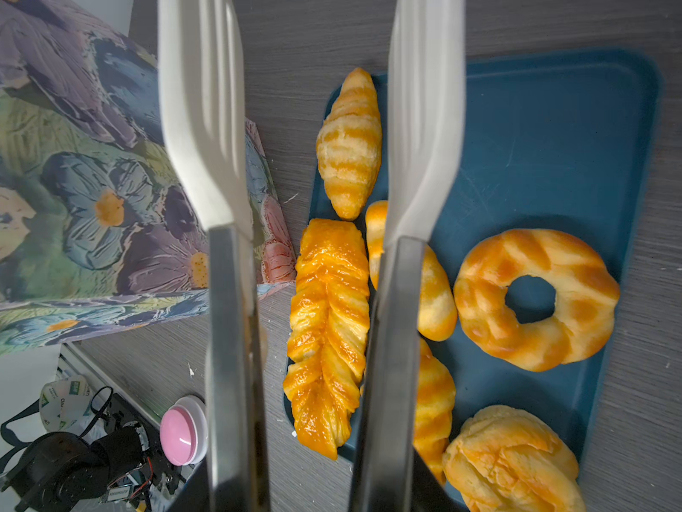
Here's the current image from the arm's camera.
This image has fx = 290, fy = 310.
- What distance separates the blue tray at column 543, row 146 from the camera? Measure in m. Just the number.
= 0.26
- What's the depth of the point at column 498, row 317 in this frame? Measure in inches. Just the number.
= 10
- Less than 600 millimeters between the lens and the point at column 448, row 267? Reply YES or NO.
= YES
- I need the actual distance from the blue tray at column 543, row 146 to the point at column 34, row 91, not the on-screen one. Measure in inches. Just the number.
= 13
